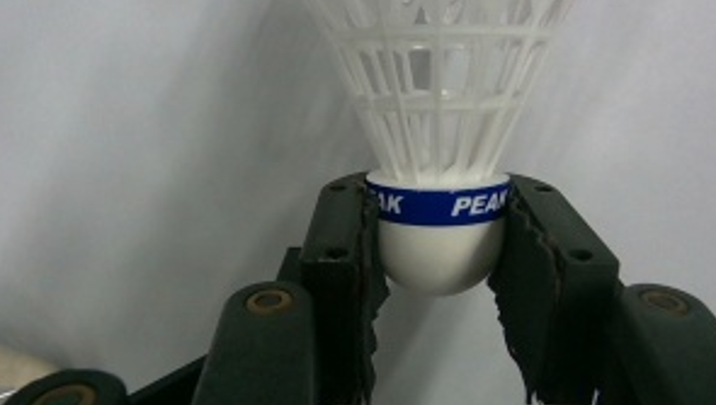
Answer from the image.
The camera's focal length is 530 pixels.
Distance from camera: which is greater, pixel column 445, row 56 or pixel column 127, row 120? pixel column 127, row 120
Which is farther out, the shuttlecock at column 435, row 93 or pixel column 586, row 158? pixel column 586, row 158
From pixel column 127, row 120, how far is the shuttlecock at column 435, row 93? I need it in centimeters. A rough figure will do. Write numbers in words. ten centimetres
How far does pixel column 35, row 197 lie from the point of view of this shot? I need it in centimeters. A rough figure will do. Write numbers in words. fourteen centimetres
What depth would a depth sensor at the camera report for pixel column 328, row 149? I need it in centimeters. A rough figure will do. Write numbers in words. fourteen centimetres
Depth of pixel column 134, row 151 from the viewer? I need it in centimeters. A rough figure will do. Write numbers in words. fourteen centimetres
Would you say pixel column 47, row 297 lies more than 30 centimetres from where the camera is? no
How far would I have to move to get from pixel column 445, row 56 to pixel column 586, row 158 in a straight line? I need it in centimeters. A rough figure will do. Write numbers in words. eight centimetres
